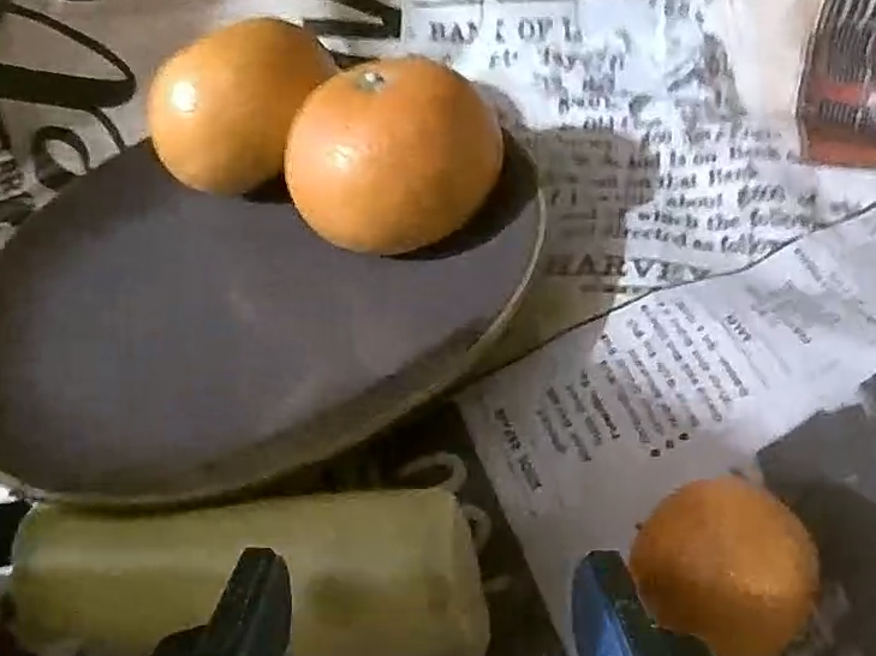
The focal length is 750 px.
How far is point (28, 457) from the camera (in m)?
0.18
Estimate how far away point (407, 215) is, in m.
0.20
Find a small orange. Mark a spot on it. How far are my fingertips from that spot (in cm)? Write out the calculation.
Where the fingertips would meet: at (431, 597), depth ≈ 12.9 cm
Small orange: at (397, 145), depth ≈ 18.7 cm
Ahead = object depth - fingertip depth = 18.7 - 12.9 = 5.8 cm
Right of the fingertips ≈ -0.9 cm
Down from the fingertips ≈ -10.1 cm
Total distance = sqrt(ahead^2 + right^2 + down^2) = sqrt(5.8^2 + (-0.9)^2 + (-10.1)^2) = 11.7 cm
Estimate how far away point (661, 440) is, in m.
0.17
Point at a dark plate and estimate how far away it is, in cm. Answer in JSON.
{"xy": [156, 346], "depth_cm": 21.9}
